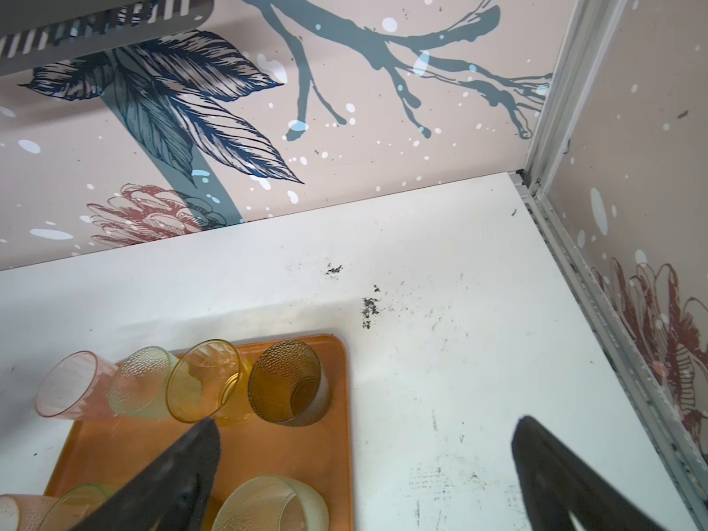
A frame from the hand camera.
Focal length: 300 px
- What is the Euclidean distance between the surface at (660,72) and the surface at (521,302)?
- 27.3 cm
- Which is the closer of the two, the surface at (521,302) or the surface at (184,148)?
- The surface at (521,302)
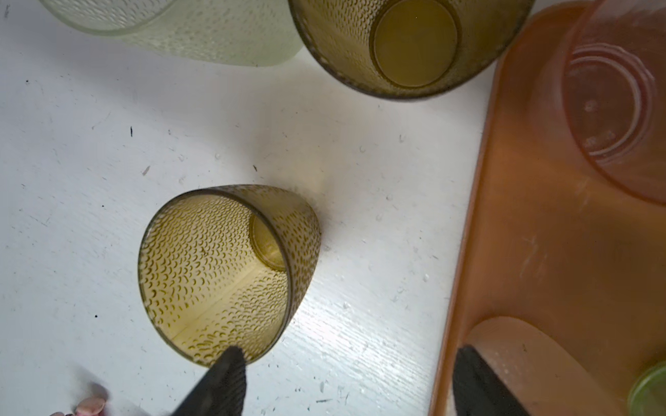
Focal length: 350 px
- What is the Euclidean distance between the surface at (442,117) and the surface at (273,365)?
- 18.8 cm
- Which is the closer of the two, the surface at (442,117) or the surface at (161,15)?
- The surface at (161,15)
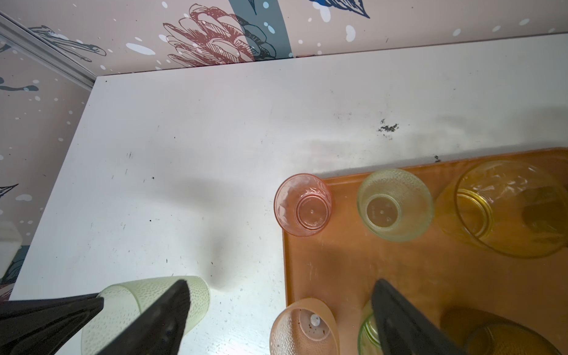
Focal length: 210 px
- What is the Euclidean distance between the surface at (59,86) and the surface at (431,233)?
- 92.6 cm
- Which is the closer of the two, the surface at (431,233) or the surface at (132,152)?
- The surface at (431,233)
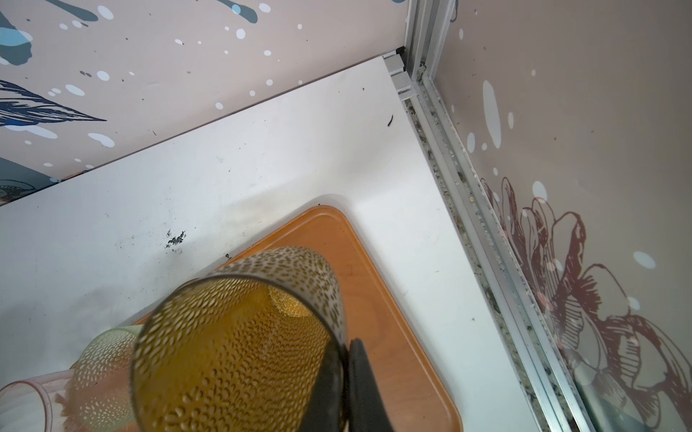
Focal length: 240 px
- What is the Euclidean distance between the surface at (323,62) and the surface at (460,306)?
- 33.6 cm
- Which is the closer of the two, the surface at (595,172) or the surface at (376,184)?
- The surface at (595,172)
